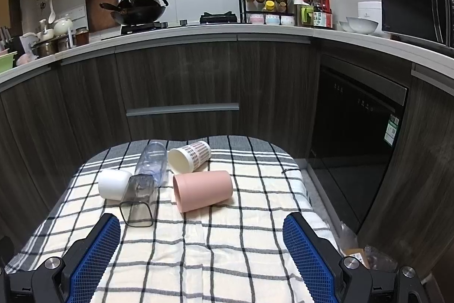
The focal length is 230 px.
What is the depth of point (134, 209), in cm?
45.6
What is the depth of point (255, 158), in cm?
58.9
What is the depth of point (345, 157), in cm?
78.9
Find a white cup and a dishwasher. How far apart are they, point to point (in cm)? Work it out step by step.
White cup: at (113, 184), depth: about 44.7 cm
Dishwasher: at (357, 136), depth: about 68.6 cm
Difference in the image plane: about 75.6 cm
Depth difference = 68.6 - 44.7 = 23.9 cm
Straight-line distance = sqrt(difference in the image plane^2 + depth difference^2) = sqrt(75.6^2 + 23.9^2) = 79.3 cm
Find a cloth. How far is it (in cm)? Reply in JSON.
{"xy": [198, 270], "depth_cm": 32.5}
